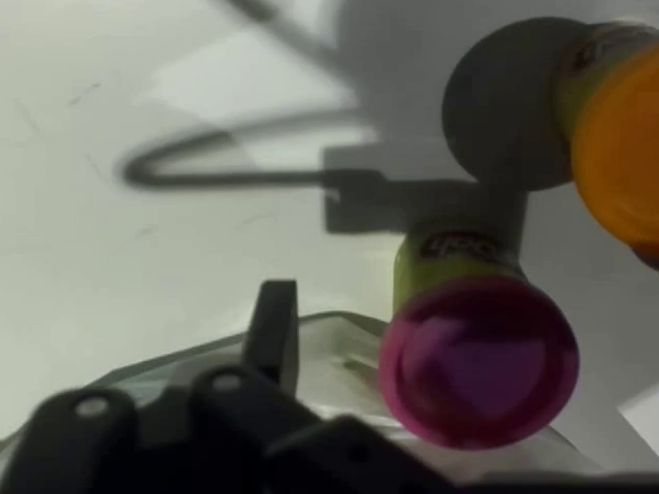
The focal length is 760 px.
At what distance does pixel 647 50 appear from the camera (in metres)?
0.16

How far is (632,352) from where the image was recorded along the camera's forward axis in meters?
0.26

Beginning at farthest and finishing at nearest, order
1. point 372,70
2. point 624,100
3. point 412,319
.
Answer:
1. point 372,70
2. point 412,319
3. point 624,100

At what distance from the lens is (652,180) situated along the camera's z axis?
0.17 meters

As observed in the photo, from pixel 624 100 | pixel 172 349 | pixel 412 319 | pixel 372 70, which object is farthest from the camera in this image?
pixel 172 349

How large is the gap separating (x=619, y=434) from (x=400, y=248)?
0.12 m

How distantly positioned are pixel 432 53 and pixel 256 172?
0.06m

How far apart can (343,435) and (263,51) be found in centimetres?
14.0

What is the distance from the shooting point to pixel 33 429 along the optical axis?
0.11 meters

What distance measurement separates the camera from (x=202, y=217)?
0.24 m

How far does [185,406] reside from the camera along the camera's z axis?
11.7cm

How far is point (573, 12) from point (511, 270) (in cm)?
7.3

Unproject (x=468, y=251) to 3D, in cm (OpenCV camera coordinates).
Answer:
(3.8, 0.1, 20.6)

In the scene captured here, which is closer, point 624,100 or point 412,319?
point 624,100

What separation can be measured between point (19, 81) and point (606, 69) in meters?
0.16

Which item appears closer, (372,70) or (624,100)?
(624,100)

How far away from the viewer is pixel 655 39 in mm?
173

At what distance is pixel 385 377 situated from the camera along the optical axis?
7.78 inches

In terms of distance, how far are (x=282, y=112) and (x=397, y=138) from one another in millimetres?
35

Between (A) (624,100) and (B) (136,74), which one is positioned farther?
(B) (136,74)

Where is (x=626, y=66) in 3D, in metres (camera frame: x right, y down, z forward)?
(0.063, -0.039, 0.157)

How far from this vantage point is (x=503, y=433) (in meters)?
0.20

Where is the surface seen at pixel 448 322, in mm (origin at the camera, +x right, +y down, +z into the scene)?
(30, 19, 189)
